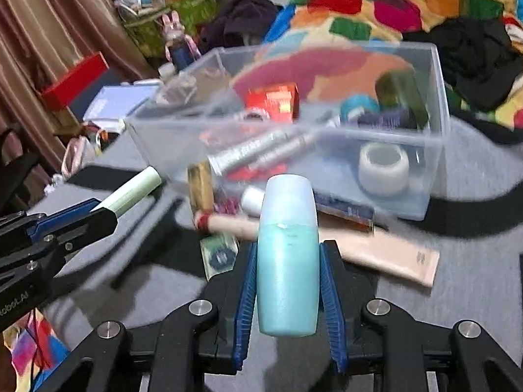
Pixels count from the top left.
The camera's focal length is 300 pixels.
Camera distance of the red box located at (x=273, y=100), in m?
roughly 0.317 metres
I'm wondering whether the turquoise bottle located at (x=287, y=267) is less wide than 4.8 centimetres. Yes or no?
yes
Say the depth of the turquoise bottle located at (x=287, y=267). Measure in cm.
roughly 10.7 centimetres
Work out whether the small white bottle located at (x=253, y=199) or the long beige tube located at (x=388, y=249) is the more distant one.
the small white bottle
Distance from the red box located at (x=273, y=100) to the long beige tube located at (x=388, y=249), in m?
roughly 0.203 metres
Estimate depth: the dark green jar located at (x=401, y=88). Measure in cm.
roughly 25.2 centimetres
